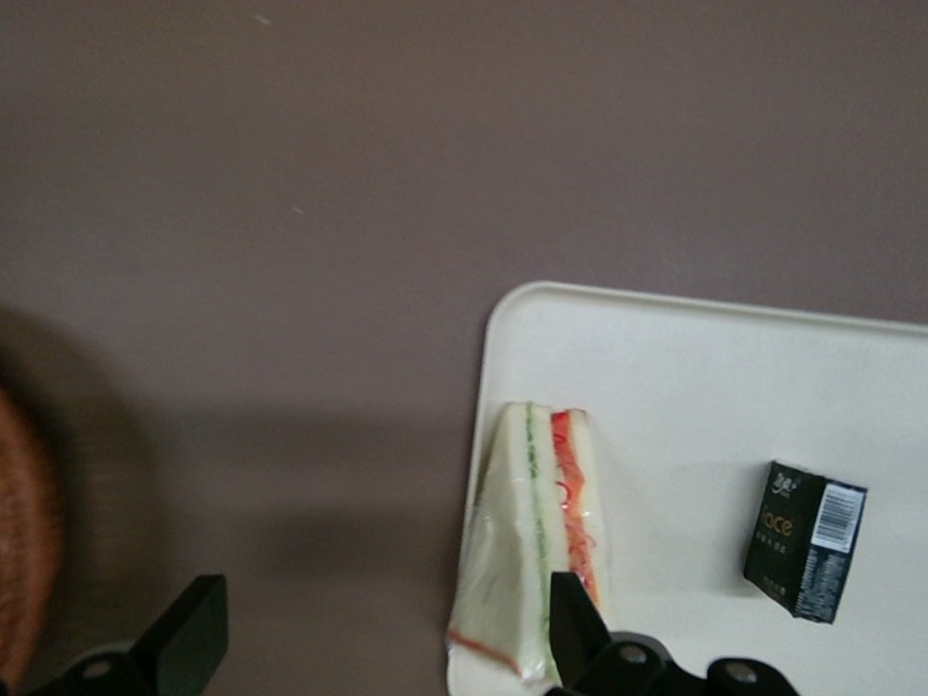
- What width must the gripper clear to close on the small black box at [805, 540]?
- Probably around 5.2 cm.
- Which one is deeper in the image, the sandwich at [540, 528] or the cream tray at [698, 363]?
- The cream tray is farther.
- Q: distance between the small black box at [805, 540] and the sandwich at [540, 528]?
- ~13.9 cm
